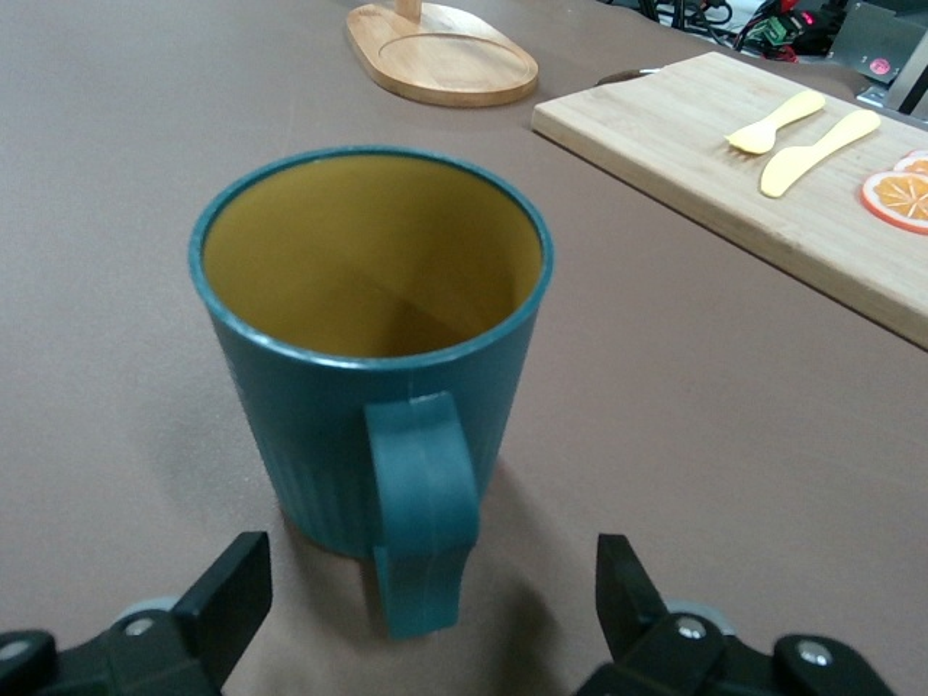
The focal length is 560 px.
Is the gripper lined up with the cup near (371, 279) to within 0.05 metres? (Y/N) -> N
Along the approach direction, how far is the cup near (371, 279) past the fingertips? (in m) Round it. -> 0.02 metres.
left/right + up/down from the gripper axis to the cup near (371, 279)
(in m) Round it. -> 0.02 metres left, then 0.08 metres up.
